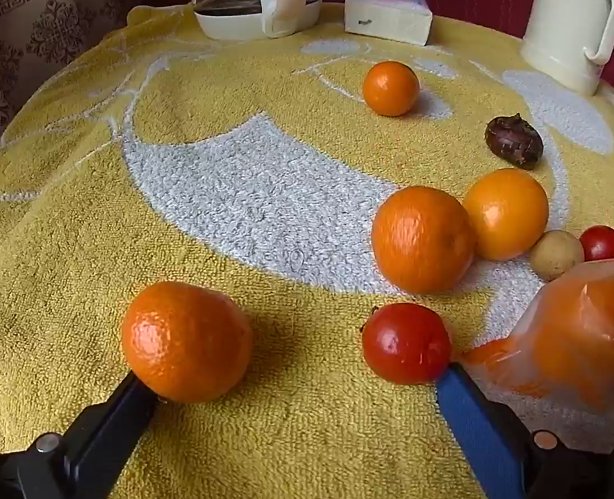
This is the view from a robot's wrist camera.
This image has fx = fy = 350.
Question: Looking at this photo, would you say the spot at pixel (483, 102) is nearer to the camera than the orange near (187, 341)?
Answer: no

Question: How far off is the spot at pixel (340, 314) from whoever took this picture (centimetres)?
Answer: 12.4 centimetres

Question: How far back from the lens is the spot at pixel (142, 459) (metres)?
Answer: 0.085 metres

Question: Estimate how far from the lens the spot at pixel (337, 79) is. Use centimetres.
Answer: 23.8 centimetres

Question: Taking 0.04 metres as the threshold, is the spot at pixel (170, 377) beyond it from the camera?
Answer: yes

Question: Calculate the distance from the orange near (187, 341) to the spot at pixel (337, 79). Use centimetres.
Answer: 22.4 centimetres

